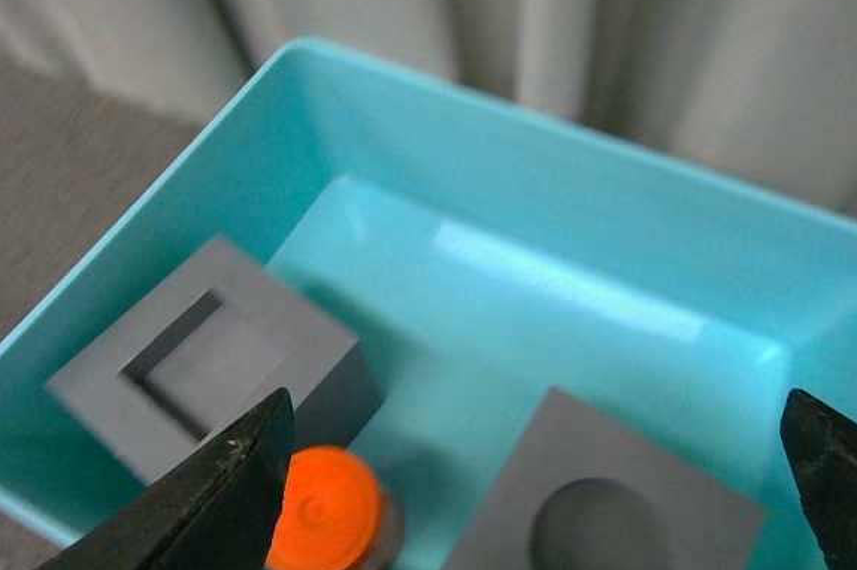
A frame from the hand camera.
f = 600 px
What's the spacing between the jaw tips and the box seen at (508, 252), in centimetres? -> 26.2
What distance along the pointing axis separates the jaws from the gray cube seen at (218, 334), in centimetres? -> 13.7
Needed: the hand-frame displacement taking the fingertips to the orange cylinder seen at (338, 533). Measure in centimetres. Positive means right and up and forward. -> -5.7, -11.5, 5.8
Do you need to move left to be aligned with the gray cube seen at (218, 334)? -> Yep.
